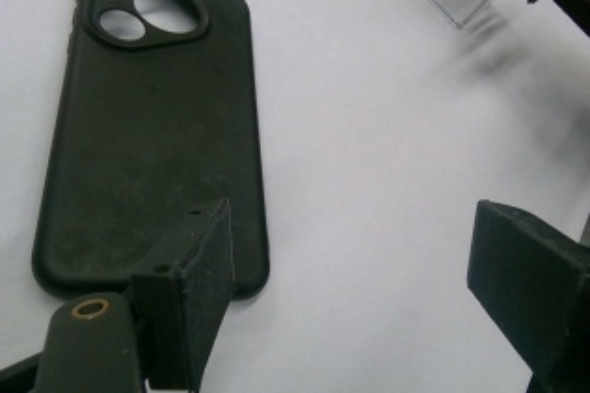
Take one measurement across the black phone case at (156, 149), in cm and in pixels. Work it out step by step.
Physical size ≈ 7.5 cm
Edges: (53, 149), (257, 149)
Apparent size = 257 − 53 = 204 px
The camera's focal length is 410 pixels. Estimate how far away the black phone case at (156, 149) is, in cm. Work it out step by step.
Distance from the camera = focal length × physical size / apparent size = 410 × 7.5 / 204 = 15.1 cm
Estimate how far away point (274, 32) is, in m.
0.23
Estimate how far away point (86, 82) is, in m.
0.15
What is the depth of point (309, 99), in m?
0.22
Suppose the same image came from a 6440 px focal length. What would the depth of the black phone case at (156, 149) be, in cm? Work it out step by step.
Distance from the camera = focal length × physical size / apparent size = 6440 × 7.5 / 204 = 236.8 cm
